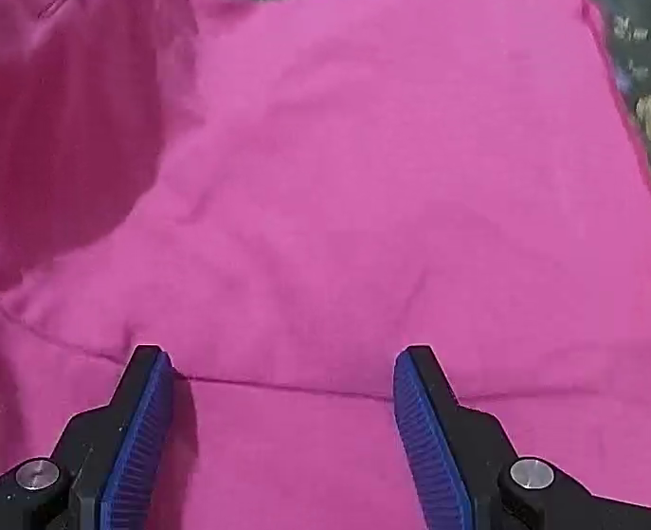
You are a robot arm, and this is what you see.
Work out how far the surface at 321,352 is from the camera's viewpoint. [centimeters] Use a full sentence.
Along the camera's viewing axis, the surface at 321,352 is 13.3cm out.

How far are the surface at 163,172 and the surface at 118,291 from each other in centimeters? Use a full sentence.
The Euclidean distance from the surface at 163,172 to the surface at 118,291 measures 4.6cm.

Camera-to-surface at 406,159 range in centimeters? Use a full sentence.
The z-distance from the camera to the surface at 406,159 is 17.1cm.

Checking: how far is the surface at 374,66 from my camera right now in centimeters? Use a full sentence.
The surface at 374,66 sits 19.9cm from the camera.

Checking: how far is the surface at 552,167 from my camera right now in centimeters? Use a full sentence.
Seen from the camera, the surface at 552,167 lies at a depth of 16.9cm.

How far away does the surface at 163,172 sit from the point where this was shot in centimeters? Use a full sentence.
The image puts the surface at 163,172 at a depth of 16.9cm.

